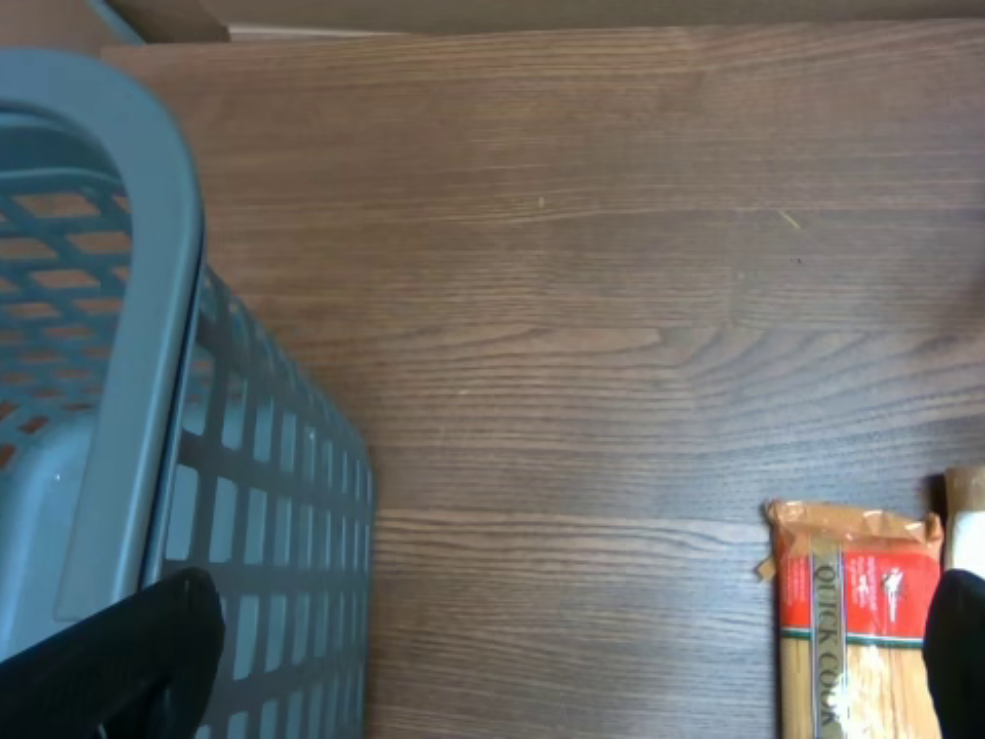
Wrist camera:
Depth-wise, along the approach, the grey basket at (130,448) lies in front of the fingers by 6 cm.
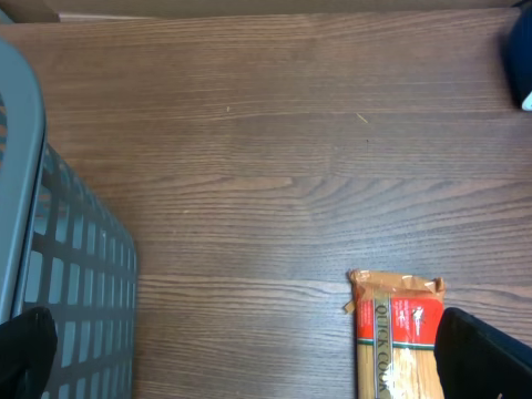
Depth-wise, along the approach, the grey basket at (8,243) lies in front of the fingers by 5 cm.
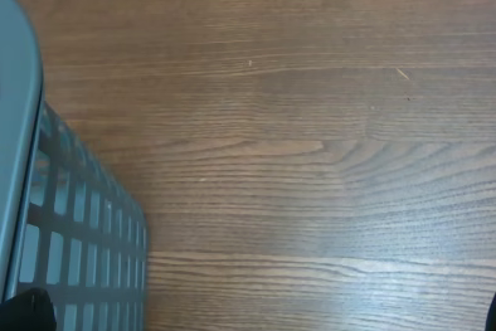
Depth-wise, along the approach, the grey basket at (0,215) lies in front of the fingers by 5 cm.
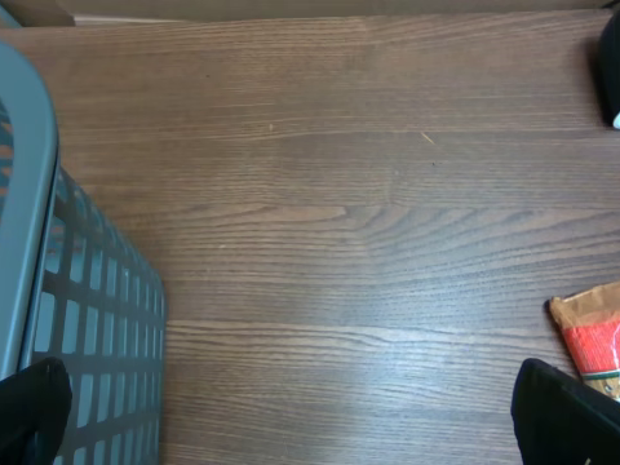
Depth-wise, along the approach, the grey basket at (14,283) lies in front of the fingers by 5 cm.
